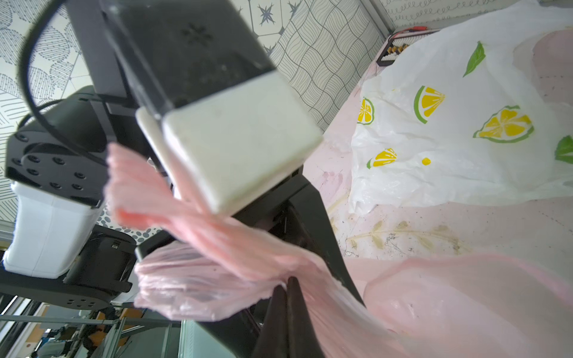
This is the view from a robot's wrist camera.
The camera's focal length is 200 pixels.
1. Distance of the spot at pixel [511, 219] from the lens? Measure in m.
The camera is 0.260 m from the spot at pixel [511, 219].
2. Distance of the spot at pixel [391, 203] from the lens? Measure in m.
The camera is 0.339 m from the spot at pixel [391, 203].
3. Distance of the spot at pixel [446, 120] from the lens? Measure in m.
The camera is 0.360 m from the spot at pixel [446, 120].
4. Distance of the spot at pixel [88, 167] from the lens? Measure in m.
The camera is 0.138 m from the spot at pixel [88, 167].
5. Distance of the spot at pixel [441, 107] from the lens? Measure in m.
The camera is 0.363 m from the spot at pixel [441, 107].
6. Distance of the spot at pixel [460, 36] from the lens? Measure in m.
The camera is 0.341 m from the spot at pixel [460, 36].
